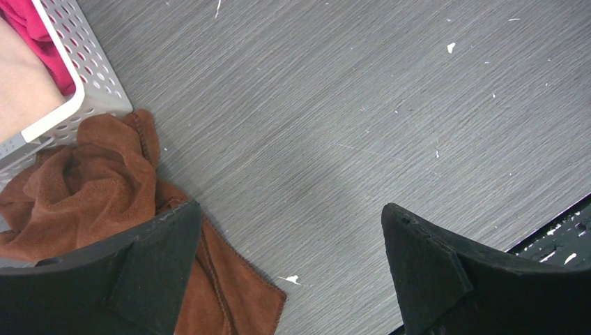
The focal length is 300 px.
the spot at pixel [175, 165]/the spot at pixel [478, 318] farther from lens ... the spot at pixel [175, 165]
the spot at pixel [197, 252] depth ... 30.0 cm
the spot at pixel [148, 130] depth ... 30.6 cm
